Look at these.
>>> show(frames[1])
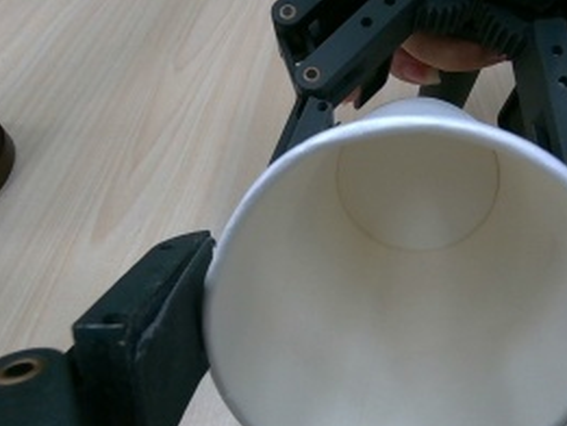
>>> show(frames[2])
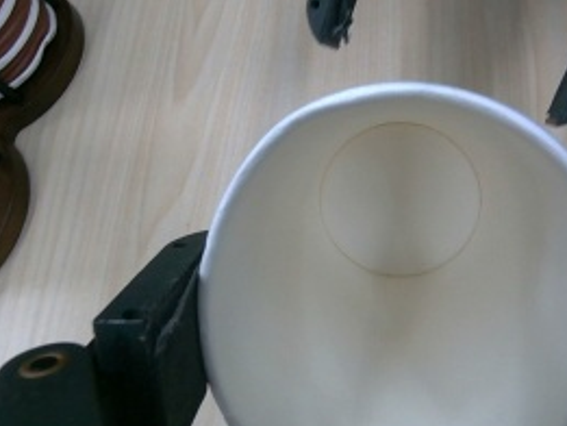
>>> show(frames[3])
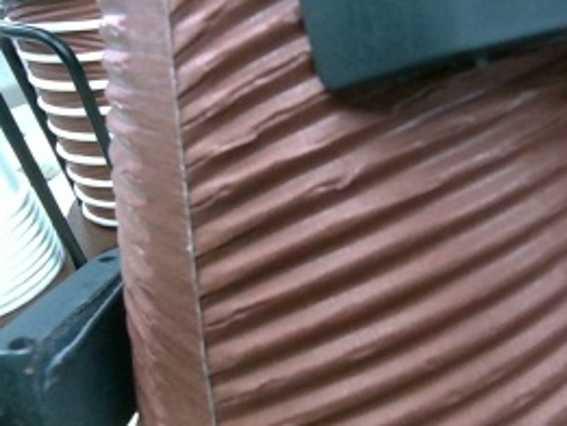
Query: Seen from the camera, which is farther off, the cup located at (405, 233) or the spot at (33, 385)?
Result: the spot at (33, 385)
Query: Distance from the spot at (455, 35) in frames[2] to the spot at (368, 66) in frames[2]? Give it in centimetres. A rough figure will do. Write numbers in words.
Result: five centimetres
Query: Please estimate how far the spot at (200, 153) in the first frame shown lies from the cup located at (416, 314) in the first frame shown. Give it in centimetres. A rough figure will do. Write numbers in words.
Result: twenty-one centimetres
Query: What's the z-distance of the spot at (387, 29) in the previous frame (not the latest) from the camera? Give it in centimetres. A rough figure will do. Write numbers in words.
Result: twenty-four centimetres
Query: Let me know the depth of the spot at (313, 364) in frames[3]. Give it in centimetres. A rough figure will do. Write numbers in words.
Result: four centimetres
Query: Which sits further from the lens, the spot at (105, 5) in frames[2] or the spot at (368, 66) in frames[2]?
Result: the spot at (105, 5) in frames[2]
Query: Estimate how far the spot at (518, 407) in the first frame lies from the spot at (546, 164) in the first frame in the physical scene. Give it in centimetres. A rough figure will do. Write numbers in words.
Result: four centimetres
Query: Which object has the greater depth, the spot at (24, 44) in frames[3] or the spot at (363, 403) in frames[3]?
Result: the spot at (24, 44) in frames[3]
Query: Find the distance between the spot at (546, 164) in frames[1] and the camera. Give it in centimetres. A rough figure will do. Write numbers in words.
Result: seven centimetres
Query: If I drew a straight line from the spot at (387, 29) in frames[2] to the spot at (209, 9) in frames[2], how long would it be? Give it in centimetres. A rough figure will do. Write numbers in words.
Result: eleven centimetres
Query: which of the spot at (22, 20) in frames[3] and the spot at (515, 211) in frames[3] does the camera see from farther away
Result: the spot at (22, 20) in frames[3]
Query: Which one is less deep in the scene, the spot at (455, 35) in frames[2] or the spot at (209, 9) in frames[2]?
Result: the spot at (455, 35) in frames[2]
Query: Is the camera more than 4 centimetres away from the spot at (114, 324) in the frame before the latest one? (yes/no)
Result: yes
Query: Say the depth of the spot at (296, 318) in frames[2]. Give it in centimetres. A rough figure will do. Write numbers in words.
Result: ten centimetres
